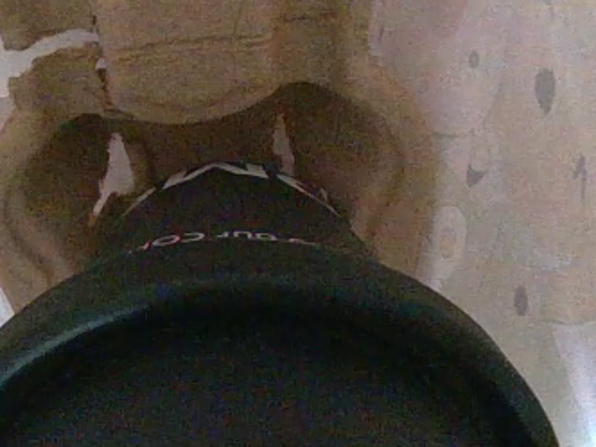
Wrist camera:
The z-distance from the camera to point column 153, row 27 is 12.6 centimetres.
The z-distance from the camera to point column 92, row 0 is 12.4 centimetres.
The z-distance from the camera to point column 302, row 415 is 7.2 centimetres.
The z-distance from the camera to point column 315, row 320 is 8.2 centimetres.
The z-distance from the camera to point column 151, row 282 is 7.8 centimetres.
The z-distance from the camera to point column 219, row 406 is 7.1 centimetres.
